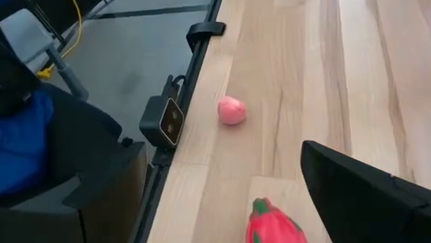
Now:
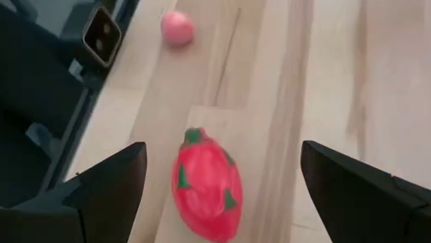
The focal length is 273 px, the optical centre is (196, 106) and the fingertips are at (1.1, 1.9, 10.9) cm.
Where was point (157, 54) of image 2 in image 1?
[215, 132]
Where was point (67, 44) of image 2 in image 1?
[145, 130]
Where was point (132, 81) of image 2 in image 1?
[196, 157]
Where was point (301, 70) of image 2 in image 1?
[345, 140]
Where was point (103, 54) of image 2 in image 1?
[172, 136]
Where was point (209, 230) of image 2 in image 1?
out of view
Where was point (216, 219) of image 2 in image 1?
out of view
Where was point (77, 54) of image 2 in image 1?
[152, 138]
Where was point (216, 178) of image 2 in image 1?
out of view
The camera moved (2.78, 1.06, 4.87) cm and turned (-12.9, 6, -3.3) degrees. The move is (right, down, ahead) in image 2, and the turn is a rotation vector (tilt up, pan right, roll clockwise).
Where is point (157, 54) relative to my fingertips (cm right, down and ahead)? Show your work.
Same point in image 1: (215, 132)
Lens distortion: small
Without the rotation = (215, 132) rotated by (12.9, -6, 3.3) degrees = (187, 70)
Disparity in x = 187 - 157 = 30 px
Pixels from centre = 187 - 196 = -9 px
Depth = (focal length * move right - pixels from centre * move ahead) / disparity = (273 * 2.78 - (-9) * 4.87) / 30 = (758.94 - (-43.83)) / 30 = 802.77 / 30 = 26.8 cm
Right of the camera = (x - centre x) * depth / focal length = (157 - 196) * 26.8 / 273 = -3.8 cm
Down from the camera = (y - centre y) * depth / focal length = (54 - 106) * 26.8 / 273 = -5.1 cm
From the fingertips = (right, down, depth) - fingertips = (-3.8, -5.1, 26.8) - (1.1, 1.9, 10.9) = (-4.9, -7.0, 15.9) cm
Between the fingers? no
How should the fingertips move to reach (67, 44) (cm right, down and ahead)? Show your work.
Same point in image 1: (145, 130)
Lens distortion: small
Without the rotation = (145, 130) rotated by (12.9, -6, 3.3) degrees = (115, 64)
Disparity in x = 115 - 67 = 48 px
Pixels from centre = 115 - 196 = -81 px
Depth = (focal length * move right - pixels from centre * move ahead) / disparity = (273 * 2.78 - (-81) * 4.87) / 48 = (758.94 - (-394.47)) / 48 = 1153.41 / 48 = 24.0 cm
Right of the camera ≈ -11.5 cm
Down from the camera ≈ -5.5 cm
From the fingertips = (right, down, depth) - fingertips = (-11.5, -5.5, 24.0) - (1.1, 1.9, 10.9) = (-12.6, -7.4, 13.1) cm
Between the fingers? no
